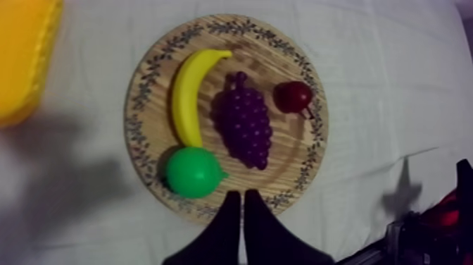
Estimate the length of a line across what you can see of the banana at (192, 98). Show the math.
Physical size ≈ 13.2 cm
Edges: (180, 139), (209, 49)
Apparent size = √((209 − 180)² + (139 − 49)²) = 95 px
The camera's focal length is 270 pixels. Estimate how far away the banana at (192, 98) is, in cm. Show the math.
Depth = focal length × physical size / apparent size = 270 × 13.2 / 95 = 37.5 cm
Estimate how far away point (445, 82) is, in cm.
67.1
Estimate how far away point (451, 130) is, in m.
0.673
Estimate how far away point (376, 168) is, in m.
0.518
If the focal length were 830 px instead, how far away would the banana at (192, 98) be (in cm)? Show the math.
Depth = focal length × physical size / apparent size = 830 × 13.2 / 95 = 115.3 cm
